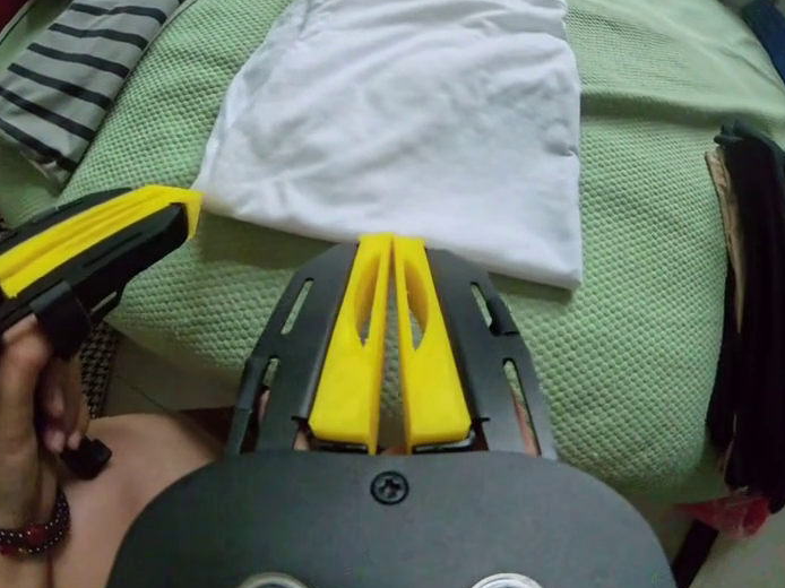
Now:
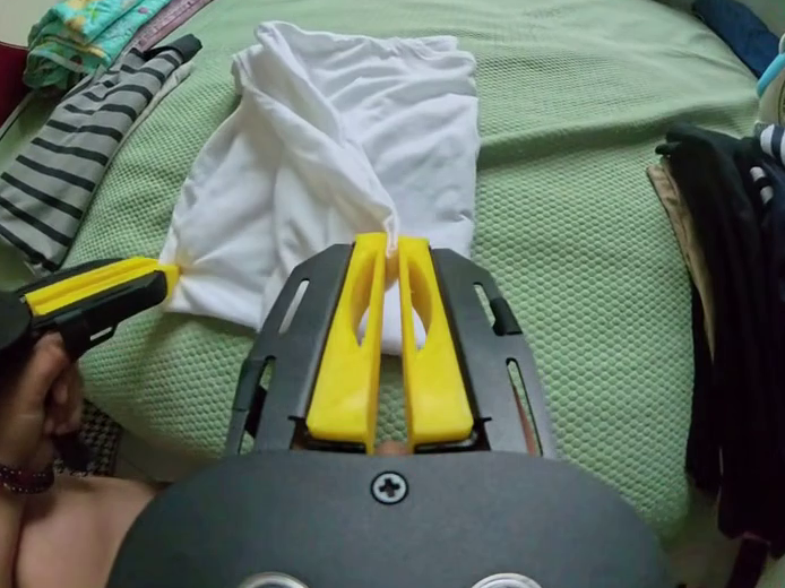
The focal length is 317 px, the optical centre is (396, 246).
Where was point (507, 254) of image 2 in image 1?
[596, 201]
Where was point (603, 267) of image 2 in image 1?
[668, 230]
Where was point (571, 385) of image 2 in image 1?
[631, 329]
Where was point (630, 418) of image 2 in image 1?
[675, 369]
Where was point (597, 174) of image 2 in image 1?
[668, 146]
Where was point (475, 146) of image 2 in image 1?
[577, 88]
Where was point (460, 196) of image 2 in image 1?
[569, 132]
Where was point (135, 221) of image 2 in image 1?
[179, 113]
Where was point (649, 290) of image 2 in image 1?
[699, 260]
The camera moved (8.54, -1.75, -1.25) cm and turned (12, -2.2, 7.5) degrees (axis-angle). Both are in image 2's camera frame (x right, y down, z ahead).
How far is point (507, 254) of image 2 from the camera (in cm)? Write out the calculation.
Same point in image 1: (596, 201)
Lens distortion: too large to triangulate
Depth ≈ 24.8 cm
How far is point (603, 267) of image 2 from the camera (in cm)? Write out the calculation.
Same point in image 1: (668, 230)
Lens distortion: too large to triangulate
Depth ≈ 23.5 cm
